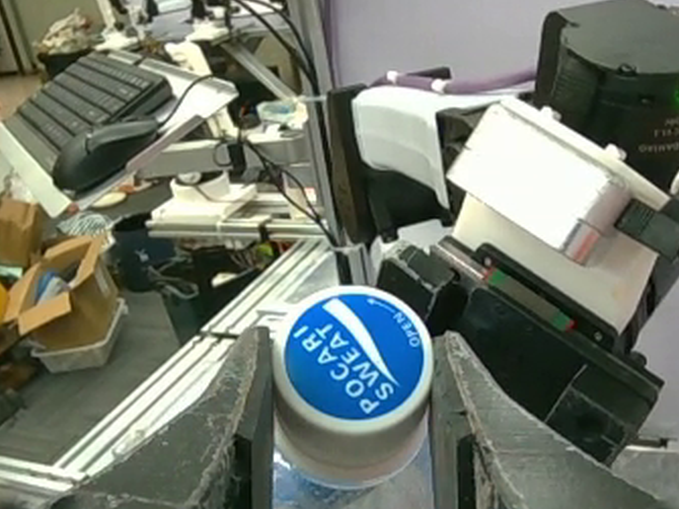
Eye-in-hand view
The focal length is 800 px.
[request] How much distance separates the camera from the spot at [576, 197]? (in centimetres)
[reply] 18.8 cm
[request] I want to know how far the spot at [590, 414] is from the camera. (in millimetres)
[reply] 215 mm
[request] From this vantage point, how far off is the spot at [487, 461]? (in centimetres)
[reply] 8.6 cm
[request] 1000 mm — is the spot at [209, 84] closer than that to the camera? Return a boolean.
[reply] true
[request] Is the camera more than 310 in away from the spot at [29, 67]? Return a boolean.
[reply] false
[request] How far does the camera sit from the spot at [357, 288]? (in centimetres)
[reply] 14.5 cm
